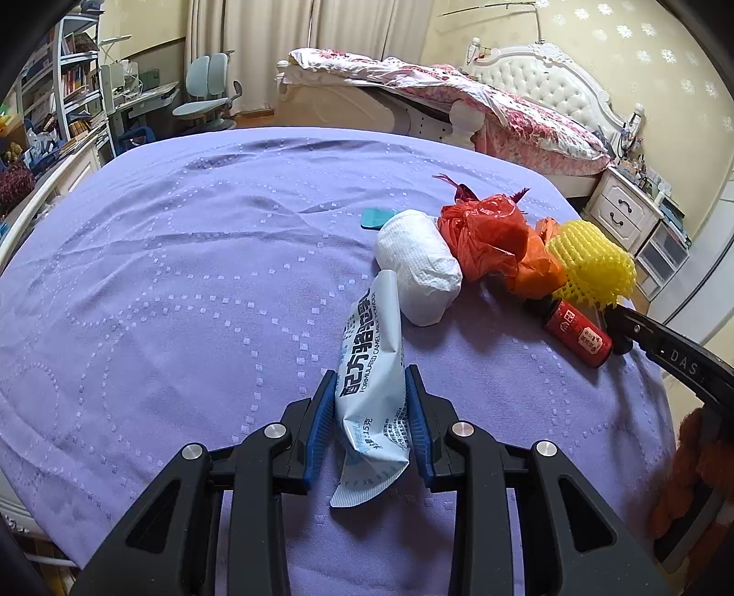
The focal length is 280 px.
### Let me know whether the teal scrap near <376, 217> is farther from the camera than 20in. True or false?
false

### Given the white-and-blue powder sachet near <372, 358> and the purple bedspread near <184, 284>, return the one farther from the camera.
the purple bedspread

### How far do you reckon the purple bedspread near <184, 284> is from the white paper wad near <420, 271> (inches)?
about 5.5in

